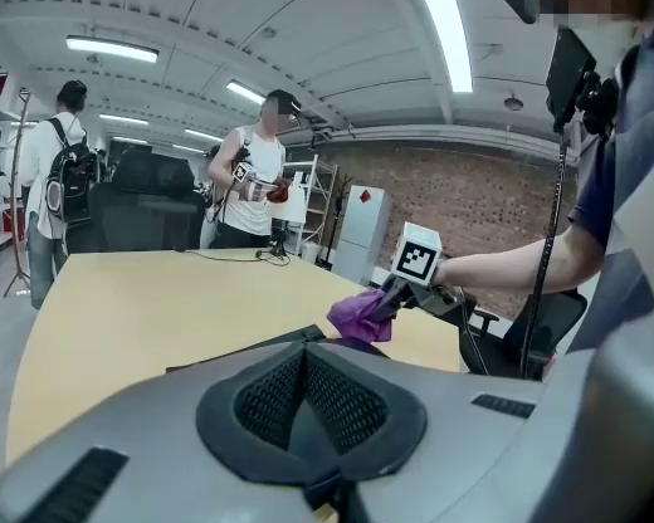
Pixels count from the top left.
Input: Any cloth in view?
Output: yes
